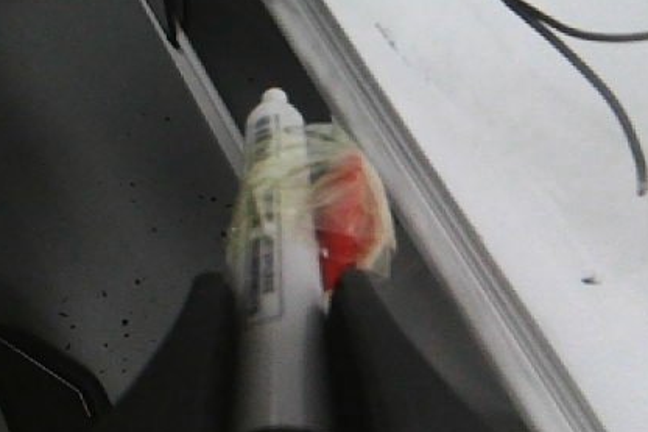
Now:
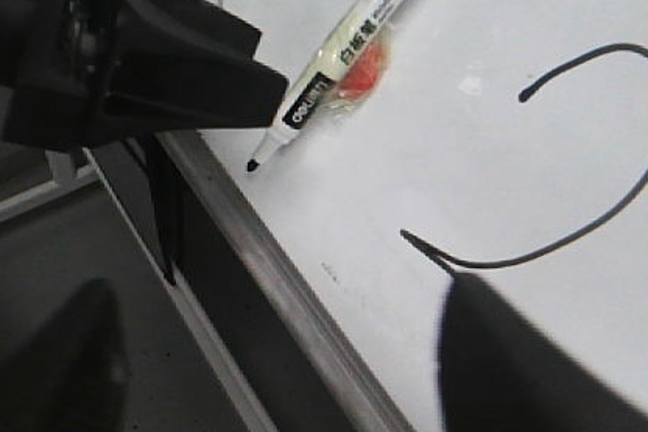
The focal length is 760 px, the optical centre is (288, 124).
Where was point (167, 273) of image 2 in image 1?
[170, 35]
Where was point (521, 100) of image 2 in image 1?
out of view
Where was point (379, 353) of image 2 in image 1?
[441, 138]
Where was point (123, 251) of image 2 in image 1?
[122, 11]
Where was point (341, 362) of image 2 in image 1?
[391, 145]
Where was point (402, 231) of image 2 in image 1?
out of view
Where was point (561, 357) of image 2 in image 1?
on the gripper
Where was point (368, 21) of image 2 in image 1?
out of view
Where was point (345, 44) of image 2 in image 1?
out of view
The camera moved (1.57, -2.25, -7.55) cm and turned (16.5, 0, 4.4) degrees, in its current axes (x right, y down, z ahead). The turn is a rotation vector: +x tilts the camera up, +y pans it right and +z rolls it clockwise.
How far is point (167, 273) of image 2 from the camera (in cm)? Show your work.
In image 1: (170, 35)
Lens distortion: small
With the camera's turn undone = (170, 35) rotated by (-16.5, 0, -4.4) degrees = (171, 265)
Shift in y = 265 - 273 = -8 px, too small to triangulate
Depth by eye ~ 80.4 cm
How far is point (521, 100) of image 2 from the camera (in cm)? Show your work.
In image 1: out of view, so can't triangulate
Depth by eye ~ 29.1 cm
